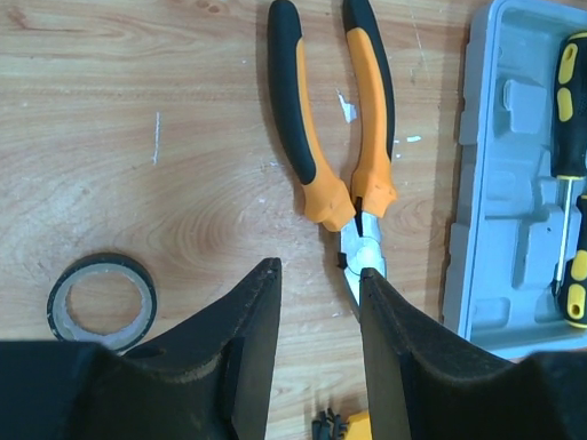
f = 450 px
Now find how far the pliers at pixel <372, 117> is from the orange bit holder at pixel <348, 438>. 0.167 m
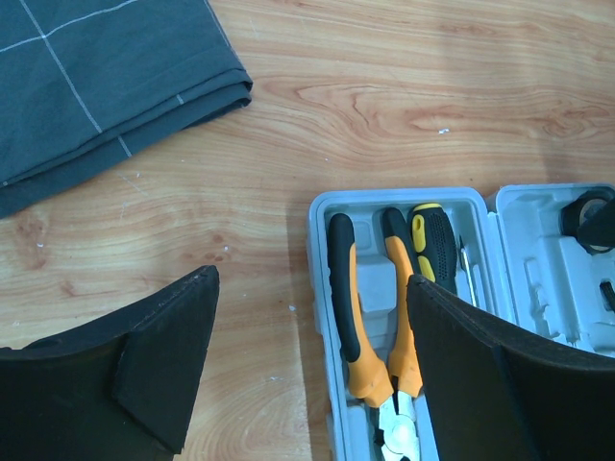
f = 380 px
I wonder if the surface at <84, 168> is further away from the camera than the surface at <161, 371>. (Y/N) Y
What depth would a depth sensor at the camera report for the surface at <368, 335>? 0.217 m
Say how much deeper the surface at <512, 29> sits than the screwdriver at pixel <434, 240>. 0.092 m
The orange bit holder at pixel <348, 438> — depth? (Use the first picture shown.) 0.235 m
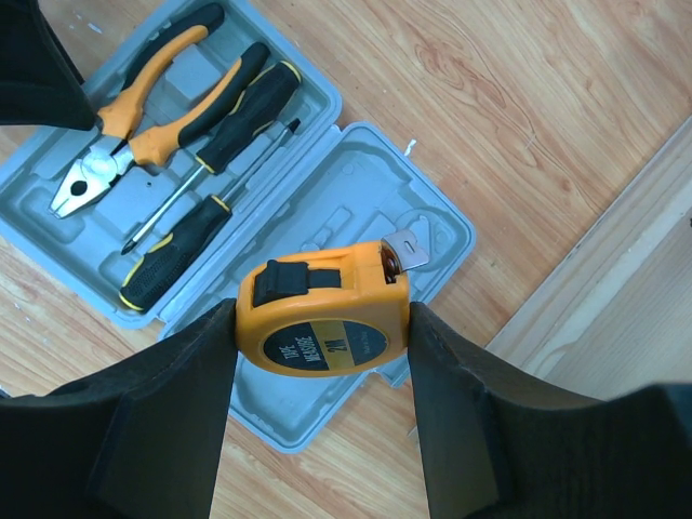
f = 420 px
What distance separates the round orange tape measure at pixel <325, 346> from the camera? 0.138 m
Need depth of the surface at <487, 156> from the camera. 0.320 m
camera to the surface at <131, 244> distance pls 0.257 m
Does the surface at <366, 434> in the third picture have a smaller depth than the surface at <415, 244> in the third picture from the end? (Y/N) N
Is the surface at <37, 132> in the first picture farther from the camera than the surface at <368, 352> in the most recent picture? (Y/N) Y
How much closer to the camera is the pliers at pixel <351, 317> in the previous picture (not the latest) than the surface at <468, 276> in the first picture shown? 0.046 m
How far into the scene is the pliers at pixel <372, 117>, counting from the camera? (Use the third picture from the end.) 0.214 m
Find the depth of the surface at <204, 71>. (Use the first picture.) 0.201 m
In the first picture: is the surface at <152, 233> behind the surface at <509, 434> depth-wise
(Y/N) Y
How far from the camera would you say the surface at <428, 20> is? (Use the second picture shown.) 0.288 m
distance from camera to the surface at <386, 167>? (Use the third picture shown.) 0.295 m
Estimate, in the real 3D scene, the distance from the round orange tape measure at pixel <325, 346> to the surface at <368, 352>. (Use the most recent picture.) 0.016 m
